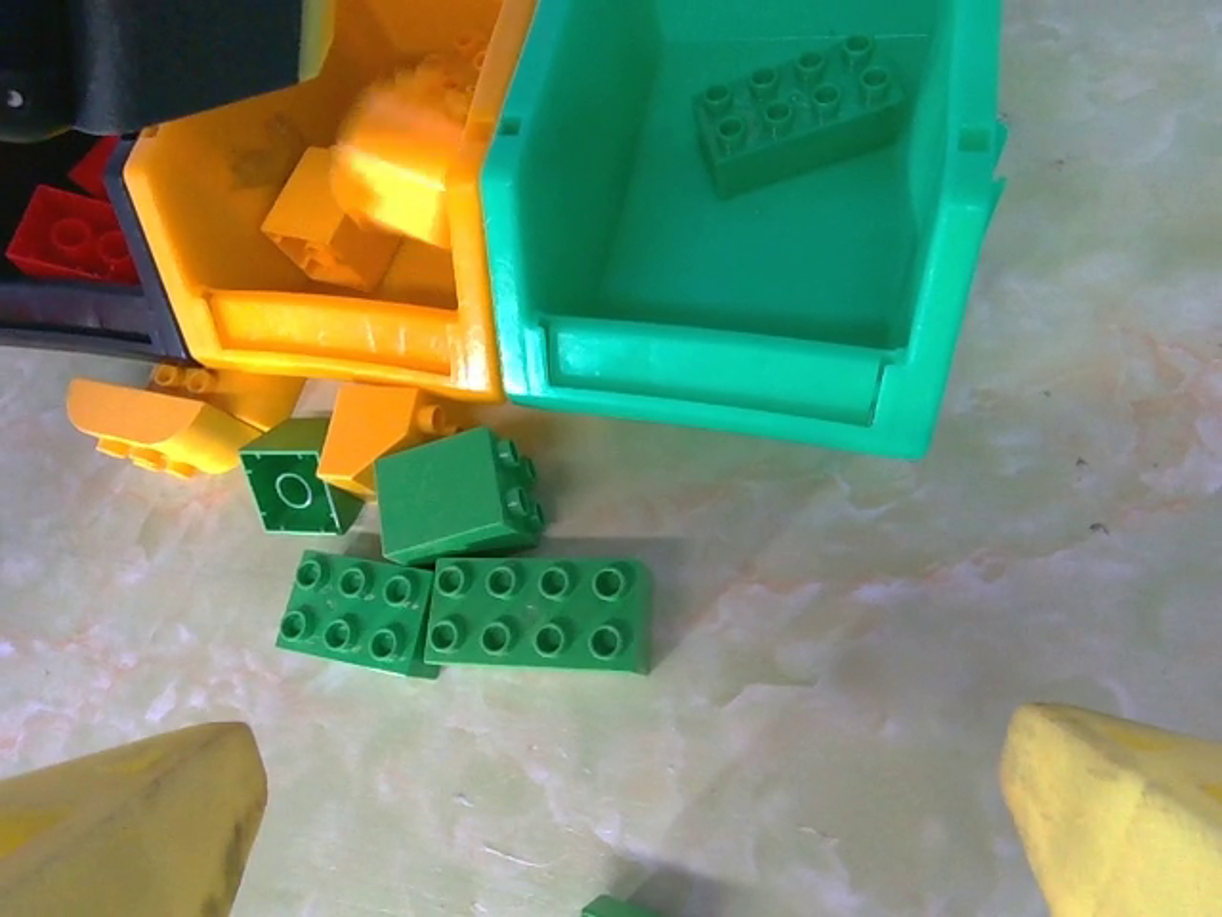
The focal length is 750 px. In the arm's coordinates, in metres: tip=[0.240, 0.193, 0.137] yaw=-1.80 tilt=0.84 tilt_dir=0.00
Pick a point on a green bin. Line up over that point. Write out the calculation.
Green bin: pixel (707, 363)
Going straight down, the gripper lands at: (744, 748)
Offset right in the picture ≈ 0.003 m
Offset up in the picture ≈ 0.097 m
Picture right, in the arm's axes = (cos(yaw), sin(yaw)) = (cos(-1.80), sin(-1.80)) = (-0.227, -0.974)
Picture up, in the arm's axes = (-sin(yaw), cos(yaw)) = (0.974, -0.227)
Move = offset right · picture right + offset up · picture up = 0.003 · (-0.227, -0.974) + 0.097 · (0.974, -0.227) = (0.094, -0.025) m
Goal = tip + move = (0.240, 0.193) + (0.094, -0.025) = (0.334, 0.168) m
Distance to move = √(0.094² + (-0.025)²) = 0.097 m
Lined up to begin with (within 0.02 m)? 0.097 ≥ 0.02, so no
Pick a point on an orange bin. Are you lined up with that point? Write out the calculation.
Orange bin: pixel (333, 327)
Going straight down, the gripper lands at: (744, 748)
Offset right in the picture ≈ -0.114 m
Offset up in the picture ≈ 0.128 m
Picture right, in the arm's axes = (cos(yaw), sin(yaw)) = (cos(-1.80), sin(-1.80)) = (-0.227, -0.974)
Picture up, in the arm's axes = (-sin(yaw), cos(yaw)) = (0.974, -0.227)
Move = offset right · picture right + offset up · picture up = -0.114 · (-0.227, -0.974) + 0.128 · (0.974, -0.227) = (0.151, 0.082) m
Goal = tip + move = (0.240, 0.193) + (0.151, 0.082) = (0.391, 0.275) m
Distance to move = √(0.151² + 0.082²) = 0.172 m
Lined up (within 0.02 m)? 0.172 ≥ 0.02, so no
